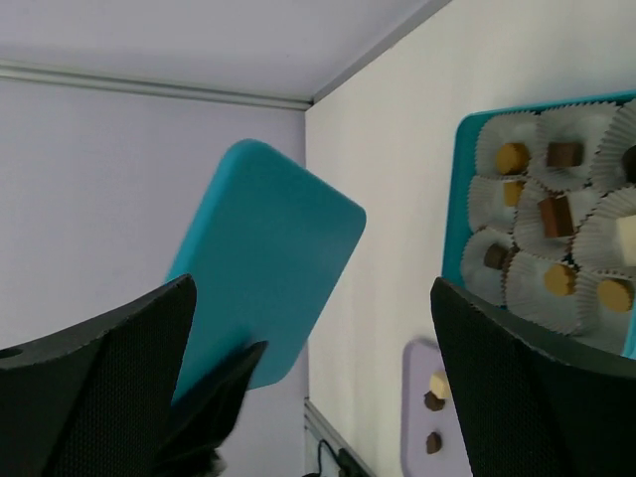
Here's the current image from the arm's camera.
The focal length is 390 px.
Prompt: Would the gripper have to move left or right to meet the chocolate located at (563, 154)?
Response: Right.

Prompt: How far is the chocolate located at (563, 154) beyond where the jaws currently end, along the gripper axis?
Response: 17.7 cm along the approach axis.

